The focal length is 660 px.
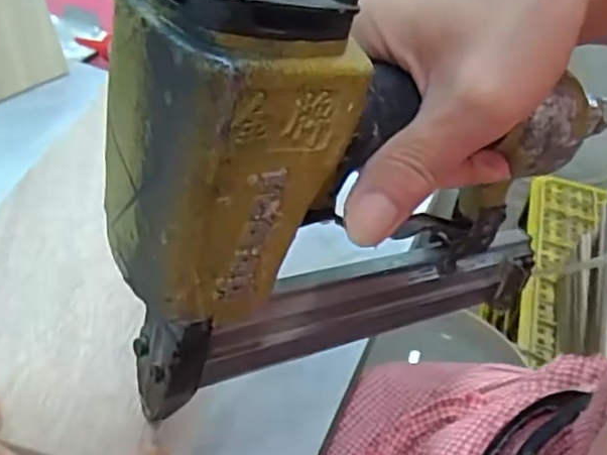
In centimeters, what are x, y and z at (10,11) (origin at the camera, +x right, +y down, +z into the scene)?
(-25.4, -18.7, 55.5)

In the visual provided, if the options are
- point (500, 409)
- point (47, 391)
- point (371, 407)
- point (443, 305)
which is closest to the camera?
point (47, 391)

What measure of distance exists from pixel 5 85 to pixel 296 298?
42.2 cm

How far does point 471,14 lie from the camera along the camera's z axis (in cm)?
20.4

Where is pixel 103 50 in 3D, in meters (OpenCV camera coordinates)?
(-0.203, -0.179, 0.653)

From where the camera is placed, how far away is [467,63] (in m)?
0.203

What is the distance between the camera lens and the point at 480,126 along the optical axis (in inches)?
8.00

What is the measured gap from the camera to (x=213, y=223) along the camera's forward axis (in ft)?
0.575

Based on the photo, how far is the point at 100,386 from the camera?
26.6 centimetres

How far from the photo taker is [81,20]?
2.293ft

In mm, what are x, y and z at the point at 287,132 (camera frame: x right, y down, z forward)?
(-4, -25, 171)

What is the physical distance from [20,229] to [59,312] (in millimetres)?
63

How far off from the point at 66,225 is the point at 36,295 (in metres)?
0.048

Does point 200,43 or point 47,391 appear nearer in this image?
point 200,43

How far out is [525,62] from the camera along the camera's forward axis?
207 millimetres

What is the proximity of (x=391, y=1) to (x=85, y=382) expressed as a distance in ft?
0.615

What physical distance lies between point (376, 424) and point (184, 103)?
35.1 cm

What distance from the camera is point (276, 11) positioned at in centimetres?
15.3

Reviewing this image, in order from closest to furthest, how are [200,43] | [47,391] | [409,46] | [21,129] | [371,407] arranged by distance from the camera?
[200,43]
[409,46]
[47,391]
[371,407]
[21,129]

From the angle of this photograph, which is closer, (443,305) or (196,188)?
(196,188)

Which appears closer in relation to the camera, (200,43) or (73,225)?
(200,43)

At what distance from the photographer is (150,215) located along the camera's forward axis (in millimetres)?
178

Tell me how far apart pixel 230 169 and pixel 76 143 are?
0.241m
